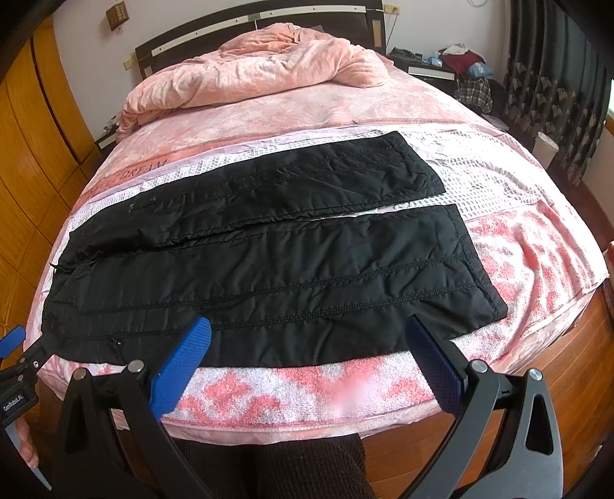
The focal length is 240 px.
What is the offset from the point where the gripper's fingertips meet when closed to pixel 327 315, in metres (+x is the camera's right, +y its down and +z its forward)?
(0.021, 0.034, 0.137)

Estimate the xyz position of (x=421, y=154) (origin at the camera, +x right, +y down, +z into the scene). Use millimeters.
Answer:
(248, -219, 447)

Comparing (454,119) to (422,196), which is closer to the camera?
(422,196)

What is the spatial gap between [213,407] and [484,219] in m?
0.490

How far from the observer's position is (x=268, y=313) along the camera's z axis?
0.277m

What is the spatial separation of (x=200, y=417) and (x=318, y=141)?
0.559 m

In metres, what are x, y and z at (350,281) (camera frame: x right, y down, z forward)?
(0.052, 0.034, 0.288)

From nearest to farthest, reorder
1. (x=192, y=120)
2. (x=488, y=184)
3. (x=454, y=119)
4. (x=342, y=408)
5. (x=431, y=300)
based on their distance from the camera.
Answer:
(x=342, y=408), (x=431, y=300), (x=488, y=184), (x=454, y=119), (x=192, y=120)

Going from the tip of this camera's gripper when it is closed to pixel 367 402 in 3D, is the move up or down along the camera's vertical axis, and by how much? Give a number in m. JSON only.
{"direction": "down", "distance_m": 0.109}

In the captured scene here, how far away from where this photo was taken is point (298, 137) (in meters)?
0.525

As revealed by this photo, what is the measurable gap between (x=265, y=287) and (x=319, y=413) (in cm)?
16.6

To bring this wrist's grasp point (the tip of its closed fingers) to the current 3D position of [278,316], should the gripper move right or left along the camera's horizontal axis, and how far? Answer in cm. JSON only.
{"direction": "left", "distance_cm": 3.7}

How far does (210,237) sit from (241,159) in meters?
0.237

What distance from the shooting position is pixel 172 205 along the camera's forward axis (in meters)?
0.412

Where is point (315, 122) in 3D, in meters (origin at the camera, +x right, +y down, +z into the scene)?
(0.019, -0.360, 0.581)

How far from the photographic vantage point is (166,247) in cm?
34.7

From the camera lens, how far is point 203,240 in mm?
351

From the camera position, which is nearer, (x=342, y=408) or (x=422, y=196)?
(x=342, y=408)

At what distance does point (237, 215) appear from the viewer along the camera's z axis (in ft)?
1.204

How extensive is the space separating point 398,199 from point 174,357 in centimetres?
37.7

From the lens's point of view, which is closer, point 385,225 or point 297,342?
point 297,342

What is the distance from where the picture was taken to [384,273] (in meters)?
0.289

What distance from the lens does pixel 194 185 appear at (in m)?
0.436

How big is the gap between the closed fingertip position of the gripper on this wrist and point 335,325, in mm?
139

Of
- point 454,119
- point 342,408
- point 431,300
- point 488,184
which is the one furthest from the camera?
point 454,119

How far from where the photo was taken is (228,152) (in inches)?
20.49

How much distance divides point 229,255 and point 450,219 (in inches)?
13.39
